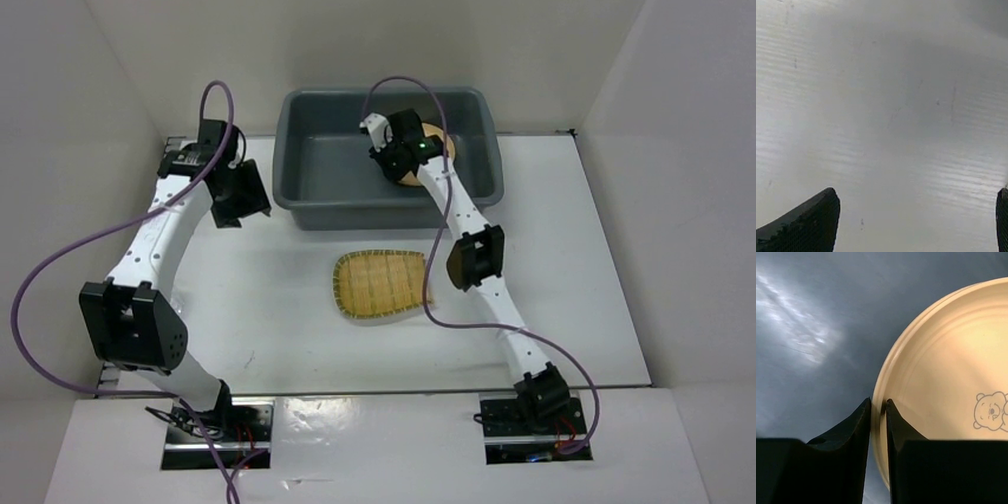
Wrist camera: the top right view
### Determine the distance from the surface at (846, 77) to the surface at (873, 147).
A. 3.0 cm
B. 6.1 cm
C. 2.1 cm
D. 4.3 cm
B

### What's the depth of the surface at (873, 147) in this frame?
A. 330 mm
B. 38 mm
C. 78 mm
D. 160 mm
A

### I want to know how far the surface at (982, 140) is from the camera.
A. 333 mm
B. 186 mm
A

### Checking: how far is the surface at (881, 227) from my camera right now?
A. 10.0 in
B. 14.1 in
B

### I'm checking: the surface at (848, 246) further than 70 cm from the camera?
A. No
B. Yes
A

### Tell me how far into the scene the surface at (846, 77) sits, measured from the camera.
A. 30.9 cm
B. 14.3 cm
A

